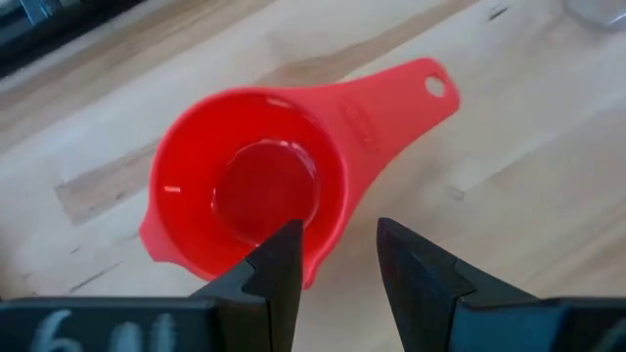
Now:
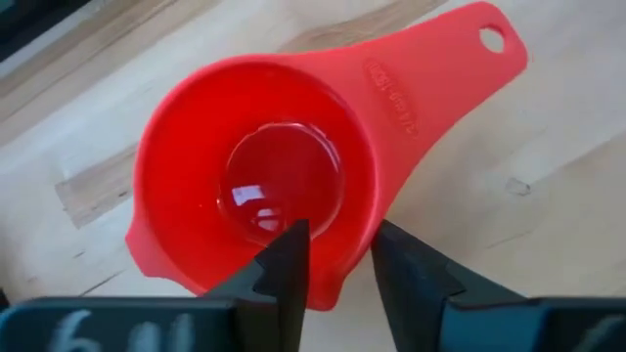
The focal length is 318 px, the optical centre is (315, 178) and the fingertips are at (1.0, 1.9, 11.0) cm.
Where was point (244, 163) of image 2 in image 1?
[237, 173]
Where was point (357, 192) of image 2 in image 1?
[328, 194]
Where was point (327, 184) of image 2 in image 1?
[305, 191]
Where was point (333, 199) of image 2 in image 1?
[308, 201]
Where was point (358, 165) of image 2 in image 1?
[331, 175]
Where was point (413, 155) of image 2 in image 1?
[374, 169]
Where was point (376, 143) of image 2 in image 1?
[346, 158]
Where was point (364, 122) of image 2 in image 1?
[337, 143]
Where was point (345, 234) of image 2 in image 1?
[319, 230]
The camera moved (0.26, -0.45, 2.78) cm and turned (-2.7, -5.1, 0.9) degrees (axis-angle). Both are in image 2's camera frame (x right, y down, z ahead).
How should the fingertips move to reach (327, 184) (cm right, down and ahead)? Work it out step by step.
Match in image 1: (305, 191)
Lens distortion: small
Corrected for the turn = (305, 191) rotated by (2.7, 5.1, -0.9) degrees = (333, 176)
Disparity in y = 176 - 184 = -8 px, too small to triangulate
Depth: about 13.5 cm
Right of the camera = (x - centre x) * depth / focal length = (327 - 315) * 13.5 / 318 = 0.5 cm
Down from the camera = (y - centre y) * depth / focal length = (184 - 178) * 13.5 / 318 = 0.3 cm
Offset = (right, down, depth) - fingertips = (0.5, 0.3, 13.5) - (1.0, 1.9, 11.0) = (-0.5, -1.6, 2.5) cm
Between the fingers? no
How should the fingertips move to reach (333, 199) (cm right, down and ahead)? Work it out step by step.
Match in image 1: (308, 201)
Lens distortion: small
Corrected for the turn = (308, 201) rotated by (2.7, 5.1, -0.9) degrees = (337, 186)
Disparity in y = 186 - 199 = -13 px
Pixels from centre = 186 - 178 = 8 px
Depth = (focal length * move down - pixels from centre * move ahead) / disparity = (318 * (-0.45) - 8 * 2.78) / (-13) = (-143.1 - 22.24) / (-13) = -165.34 / (-13) = 12.7 cm
Right of the camera = (x - centre x) * depth / focal length = (333 - 315) * 12.7 / 318 = 0.7 cm
Down from the camera = (y - centre y) * depth / focal length = (199 - 178) * 12.7 / 318 = 0.8 cm
Offset = (right, down, depth) - fingertips = (0.7, 0.8, 12.7) - (1.0, 1.9, 11.0) = (-0.3, -1.1, 1.7) cm
Between the fingers? no
